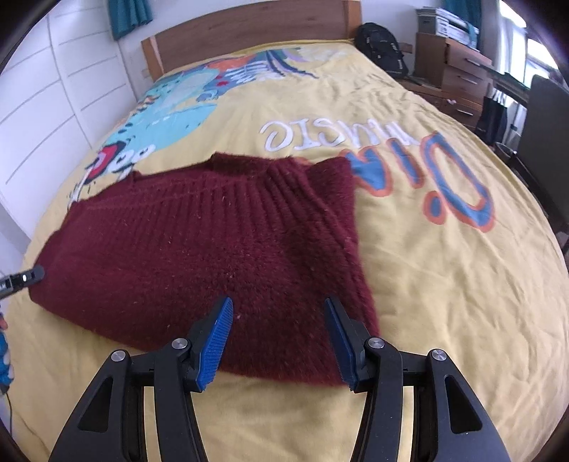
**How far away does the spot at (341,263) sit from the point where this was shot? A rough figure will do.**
It's about 15 centimetres away.

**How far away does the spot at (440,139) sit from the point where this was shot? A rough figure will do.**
It's about 31 centimetres away.

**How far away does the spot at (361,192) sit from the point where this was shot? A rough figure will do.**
It's about 23 centimetres away.

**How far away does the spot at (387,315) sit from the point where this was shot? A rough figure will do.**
It's about 15 centimetres away.

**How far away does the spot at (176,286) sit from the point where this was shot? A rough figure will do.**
It's about 15 centimetres away.

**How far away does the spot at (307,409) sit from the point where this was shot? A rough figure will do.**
It's about 12 centimetres away.

